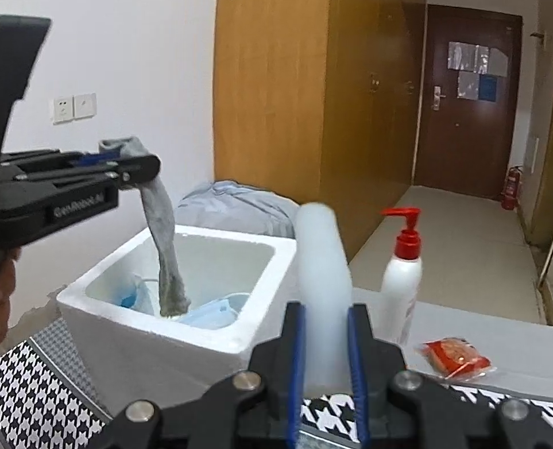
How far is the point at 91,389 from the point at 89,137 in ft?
3.356

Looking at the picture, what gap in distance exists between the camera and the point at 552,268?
5.153ft

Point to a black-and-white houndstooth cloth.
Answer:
(37, 406)

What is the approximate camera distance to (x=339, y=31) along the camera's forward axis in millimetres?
1337

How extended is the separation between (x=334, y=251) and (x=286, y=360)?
0.198 feet

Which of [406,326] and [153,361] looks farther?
[406,326]

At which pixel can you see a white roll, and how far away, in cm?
[321, 267], 12.7 cm

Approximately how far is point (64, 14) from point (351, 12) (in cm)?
122.1

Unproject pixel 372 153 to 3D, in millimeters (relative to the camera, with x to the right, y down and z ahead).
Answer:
(606, -456, 2145)

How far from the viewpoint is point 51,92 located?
0.936 metres

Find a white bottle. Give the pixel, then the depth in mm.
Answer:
[401,285], 341 mm

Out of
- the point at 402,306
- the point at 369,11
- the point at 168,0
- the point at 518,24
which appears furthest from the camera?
the point at 518,24

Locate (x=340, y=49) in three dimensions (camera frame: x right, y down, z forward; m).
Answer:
(0.258, -0.764, 1.384)

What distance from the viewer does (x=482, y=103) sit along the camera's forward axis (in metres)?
3.011

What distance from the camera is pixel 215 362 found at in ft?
0.714

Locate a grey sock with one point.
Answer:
(165,256)

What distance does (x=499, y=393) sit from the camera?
1.051ft

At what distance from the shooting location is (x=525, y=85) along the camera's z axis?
2.691m

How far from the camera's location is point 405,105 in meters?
2.793

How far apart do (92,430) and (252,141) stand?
4.741 ft

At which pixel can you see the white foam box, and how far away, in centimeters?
(233, 337), 22.4 centimeters

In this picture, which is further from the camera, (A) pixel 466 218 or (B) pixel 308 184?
(A) pixel 466 218
